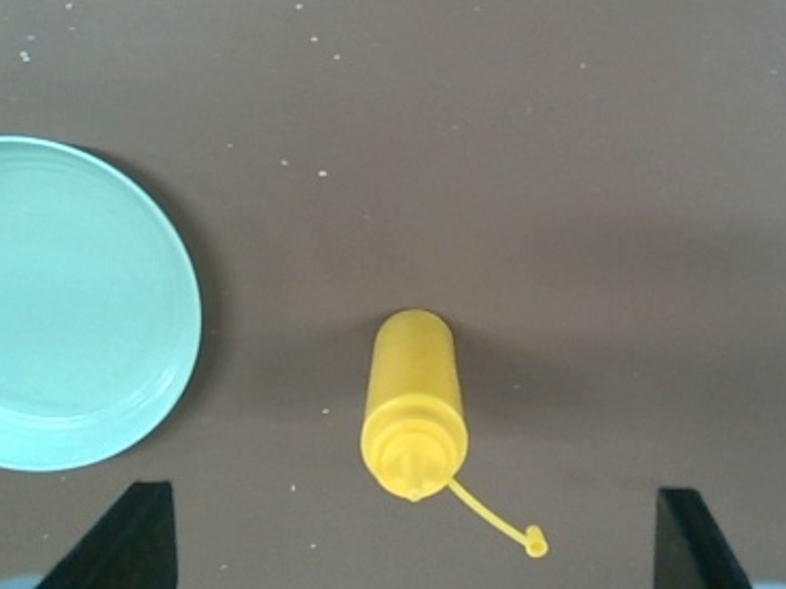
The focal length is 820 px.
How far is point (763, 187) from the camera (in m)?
0.492
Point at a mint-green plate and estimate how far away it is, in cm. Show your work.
Location: (22, 293)
Endpoints: (22, 138), (22, 469)
Size in pixels = 469 − 138 = 331 px
True size ≈ 19.8 cm
Distance = focal length × true size ÷ size in pixels = 820 × 19.8 ÷ 331 = 49.1 cm
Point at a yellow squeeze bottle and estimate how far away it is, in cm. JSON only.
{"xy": [414, 441], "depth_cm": 35.8}
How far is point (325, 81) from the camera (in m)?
0.471
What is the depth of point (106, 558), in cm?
12.2
